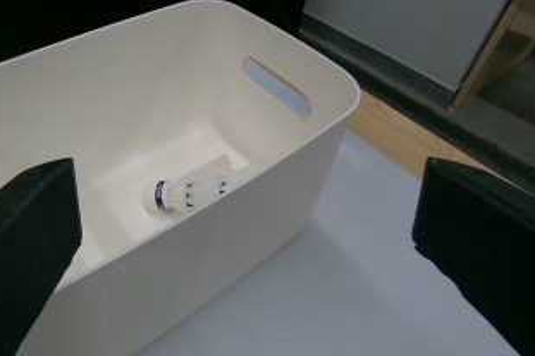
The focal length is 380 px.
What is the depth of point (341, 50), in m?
1.577
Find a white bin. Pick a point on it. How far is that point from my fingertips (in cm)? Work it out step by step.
Where the fingertips would meet: pixel (243, 171), depth ≈ 11.2 cm
White bin: pixel (138, 100), depth ≈ 34.9 cm
Ahead = object depth − fingertip depth = 34.9 − 11.2 = 23.7 cm
Right of the fingertips ≈ -7.9 cm
Down from the fingertips ≈ -5.2 cm
Straight-line distance = √(ahead² + right² + down²) = √(23.7² + (-7.9)² + (-5.2)²) = 25.5 cm
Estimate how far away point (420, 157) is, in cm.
41.5
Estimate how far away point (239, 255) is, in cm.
25.7
